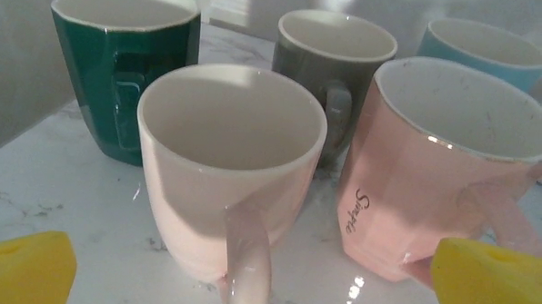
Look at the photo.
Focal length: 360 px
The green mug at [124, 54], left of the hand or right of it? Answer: Left
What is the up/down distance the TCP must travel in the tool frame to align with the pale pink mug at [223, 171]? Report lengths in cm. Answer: 0.2 cm up
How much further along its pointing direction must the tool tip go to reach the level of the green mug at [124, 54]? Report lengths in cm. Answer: 12.0 cm
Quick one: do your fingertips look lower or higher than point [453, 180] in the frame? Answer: Lower
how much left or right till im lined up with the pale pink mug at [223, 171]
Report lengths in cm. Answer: 1.1 cm left
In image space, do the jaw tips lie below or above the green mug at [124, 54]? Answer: Below
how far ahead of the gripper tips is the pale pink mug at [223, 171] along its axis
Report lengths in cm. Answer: 3.5 cm
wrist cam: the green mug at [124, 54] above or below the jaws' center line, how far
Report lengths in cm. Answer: 2.0 cm up
